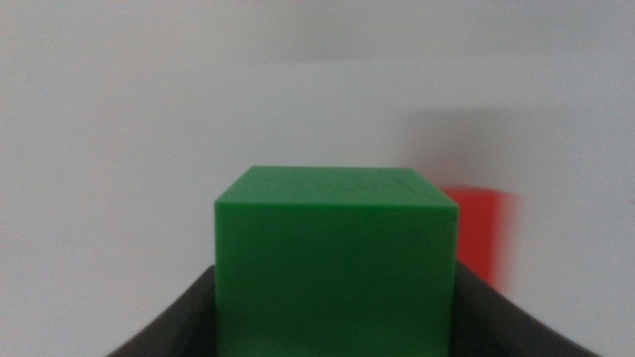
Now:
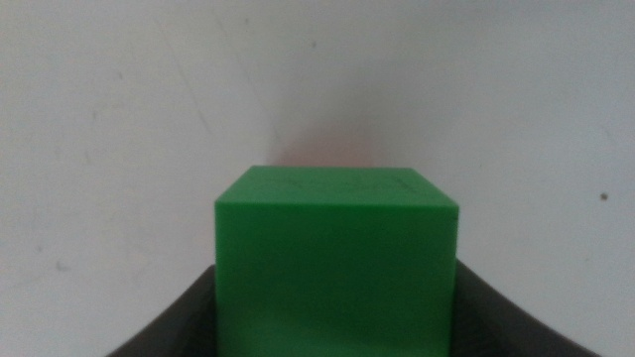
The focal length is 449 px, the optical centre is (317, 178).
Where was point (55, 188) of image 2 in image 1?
hidden
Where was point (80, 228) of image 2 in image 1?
hidden
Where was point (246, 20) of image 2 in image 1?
[384, 73]
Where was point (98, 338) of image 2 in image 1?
hidden
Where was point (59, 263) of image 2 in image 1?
hidden
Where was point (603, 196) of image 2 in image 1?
out of view
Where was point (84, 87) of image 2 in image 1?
[269, 123]
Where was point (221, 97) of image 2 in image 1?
[366, 129]
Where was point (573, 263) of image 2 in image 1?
[629, 253]
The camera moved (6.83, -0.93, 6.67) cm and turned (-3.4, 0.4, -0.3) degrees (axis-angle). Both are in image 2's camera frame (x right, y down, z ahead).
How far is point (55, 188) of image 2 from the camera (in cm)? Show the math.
Same point in image 1: hidden, so can't triangulate
Depth by eye ≈ 19.2 cm
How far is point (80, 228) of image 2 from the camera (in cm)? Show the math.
Same point in image 1: hidden, so can't triangulate
Depth by eye ≈ 19.4 cm
